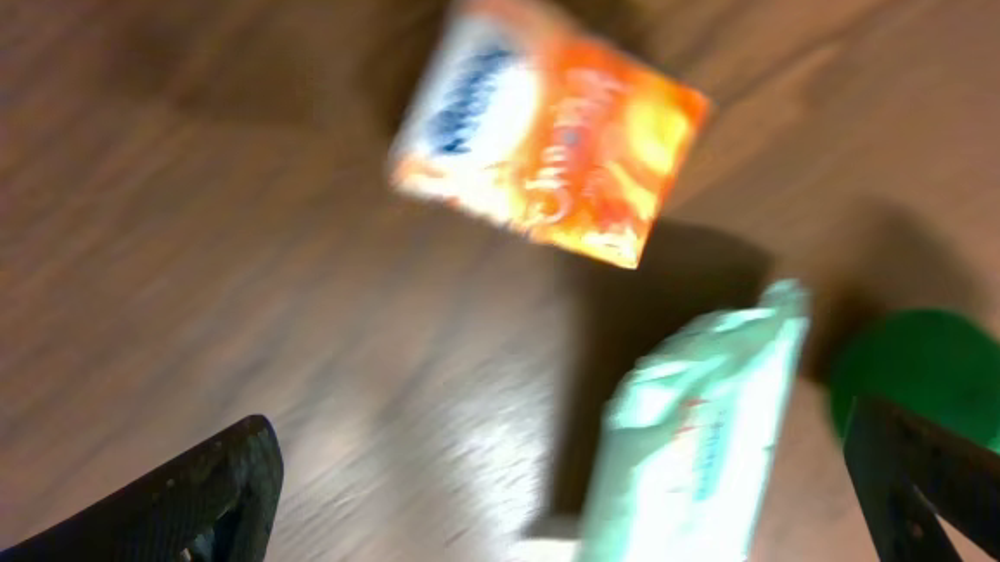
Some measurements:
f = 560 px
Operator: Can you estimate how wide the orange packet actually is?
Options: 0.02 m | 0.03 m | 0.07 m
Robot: 0.07 m
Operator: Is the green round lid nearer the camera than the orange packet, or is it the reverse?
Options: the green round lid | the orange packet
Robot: the orange packet
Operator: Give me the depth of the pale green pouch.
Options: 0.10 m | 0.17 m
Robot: 0.17 m
